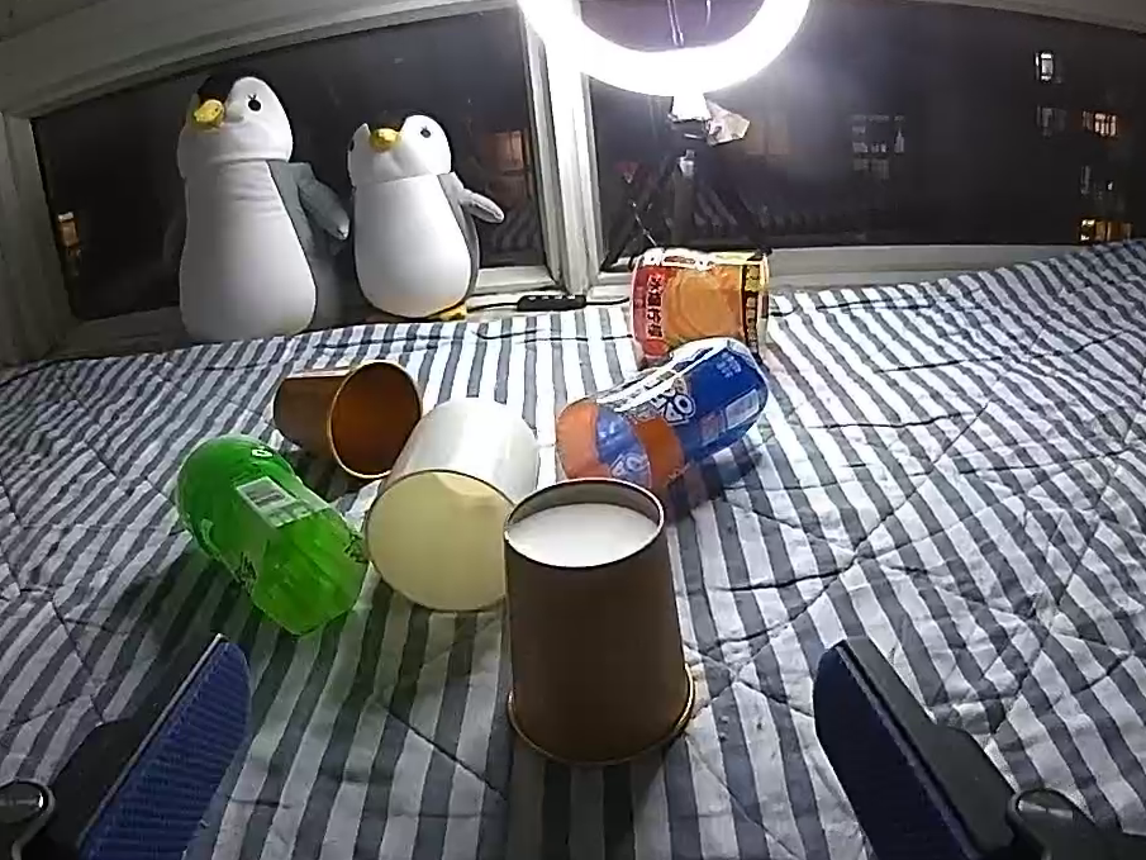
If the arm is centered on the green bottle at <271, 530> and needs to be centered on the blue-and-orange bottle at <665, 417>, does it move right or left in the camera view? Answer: Right.
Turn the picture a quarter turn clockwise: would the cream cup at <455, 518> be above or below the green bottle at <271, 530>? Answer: Below.
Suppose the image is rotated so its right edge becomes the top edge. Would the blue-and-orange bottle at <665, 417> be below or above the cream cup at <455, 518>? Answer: Above.
